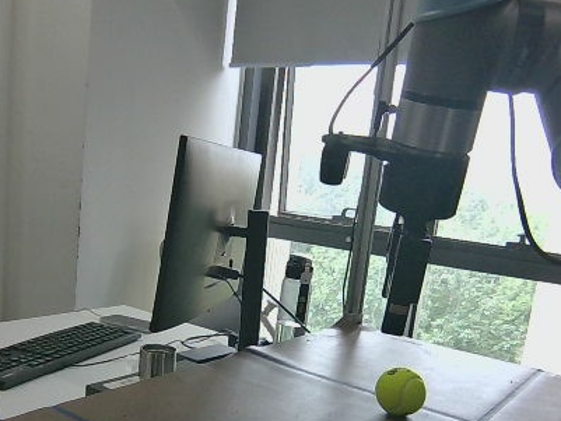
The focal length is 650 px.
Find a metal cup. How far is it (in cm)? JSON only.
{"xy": [155, 357], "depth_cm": 100.0}
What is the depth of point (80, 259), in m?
2.453
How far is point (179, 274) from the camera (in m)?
1.083
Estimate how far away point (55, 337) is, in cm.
138.8
